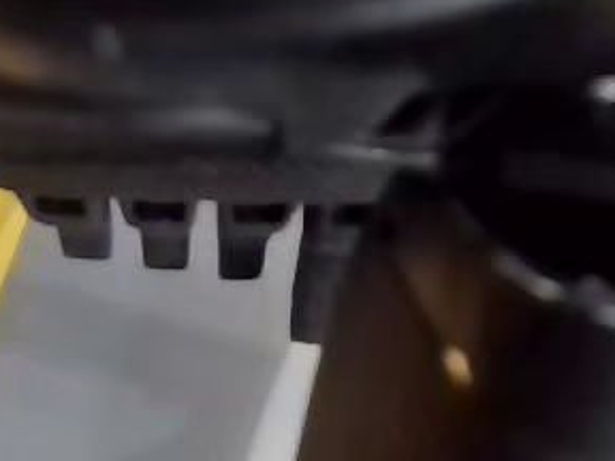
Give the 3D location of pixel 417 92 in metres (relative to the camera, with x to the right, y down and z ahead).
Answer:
(0.008, -0.010, 0.053)

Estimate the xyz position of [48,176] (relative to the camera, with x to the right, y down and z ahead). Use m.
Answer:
(-0.029, -0.006, 0.069)

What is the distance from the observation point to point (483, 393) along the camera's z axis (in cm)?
4.3

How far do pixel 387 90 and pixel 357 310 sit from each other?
0.059 feet

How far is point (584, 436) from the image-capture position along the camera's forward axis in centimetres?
4.1

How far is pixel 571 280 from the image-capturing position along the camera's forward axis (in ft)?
0.143

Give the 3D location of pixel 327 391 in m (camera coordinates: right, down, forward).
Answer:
(0.002, 0.015, 0.058)

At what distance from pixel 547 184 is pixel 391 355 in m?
0.018

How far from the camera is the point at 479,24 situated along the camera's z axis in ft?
0.161

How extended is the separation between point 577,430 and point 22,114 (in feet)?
0.157

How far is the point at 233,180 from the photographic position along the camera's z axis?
0.066 meters

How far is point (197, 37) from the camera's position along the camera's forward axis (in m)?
0.047

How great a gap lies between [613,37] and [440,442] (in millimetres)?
32

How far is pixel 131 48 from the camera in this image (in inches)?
1.85

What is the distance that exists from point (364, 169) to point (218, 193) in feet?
0.057

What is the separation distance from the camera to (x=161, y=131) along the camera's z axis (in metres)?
0.056

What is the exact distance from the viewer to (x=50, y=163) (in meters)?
0.065
